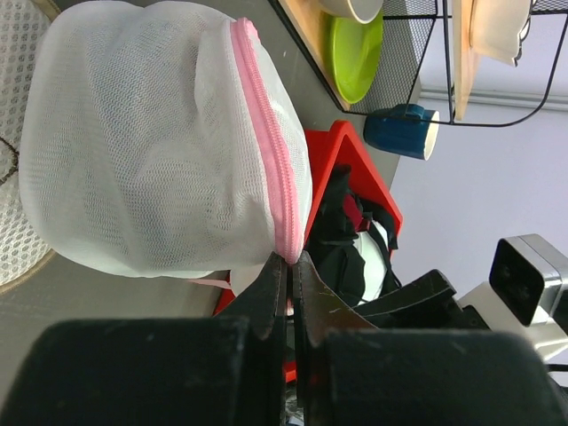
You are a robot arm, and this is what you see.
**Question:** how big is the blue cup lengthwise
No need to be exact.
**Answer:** 123mm

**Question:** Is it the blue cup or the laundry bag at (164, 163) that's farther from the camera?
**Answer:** the blue cup

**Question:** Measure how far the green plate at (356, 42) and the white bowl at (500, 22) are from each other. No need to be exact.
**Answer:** 200mm

